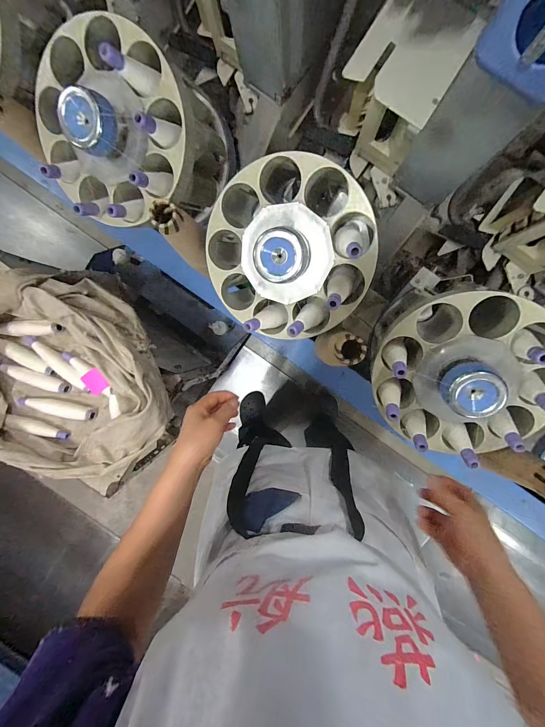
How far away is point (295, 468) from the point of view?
508 mm

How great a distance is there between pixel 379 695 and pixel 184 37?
0.987 metres

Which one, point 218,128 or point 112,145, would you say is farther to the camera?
point 218,128

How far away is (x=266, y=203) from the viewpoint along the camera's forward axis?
16.63 inches

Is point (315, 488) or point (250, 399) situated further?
point (250, 399)

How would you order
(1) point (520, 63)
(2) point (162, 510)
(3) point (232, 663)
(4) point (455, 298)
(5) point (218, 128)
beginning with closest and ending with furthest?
(3) point (232, 663) → (1) point (520, 63) → (2) point (162, 510) → (4) point (455, 298) → (5) point (218, 128)

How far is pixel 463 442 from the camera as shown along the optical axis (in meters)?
0.466

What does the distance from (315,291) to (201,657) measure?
403 millimetres

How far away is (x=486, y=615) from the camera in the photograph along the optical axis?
13.01 inches

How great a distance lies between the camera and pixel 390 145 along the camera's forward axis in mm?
511

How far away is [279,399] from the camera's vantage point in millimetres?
1273

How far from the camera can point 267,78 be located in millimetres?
485

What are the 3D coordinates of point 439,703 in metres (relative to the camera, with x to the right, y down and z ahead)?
(0.094, 0.192, 0.166)

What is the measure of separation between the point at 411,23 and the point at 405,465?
1197 mm

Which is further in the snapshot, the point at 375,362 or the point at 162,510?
the point at 375,362

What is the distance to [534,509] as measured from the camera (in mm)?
937

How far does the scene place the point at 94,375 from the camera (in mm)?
733

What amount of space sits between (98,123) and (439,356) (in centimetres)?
56.9

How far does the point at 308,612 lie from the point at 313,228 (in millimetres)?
417

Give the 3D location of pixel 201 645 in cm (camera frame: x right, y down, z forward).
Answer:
(-4.7, 18.8, 19.6)

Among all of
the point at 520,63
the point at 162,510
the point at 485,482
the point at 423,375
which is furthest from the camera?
the point at 485,482

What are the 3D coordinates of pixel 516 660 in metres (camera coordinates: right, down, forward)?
(0.251, 0.304, 0.301)

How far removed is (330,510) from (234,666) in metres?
0.251
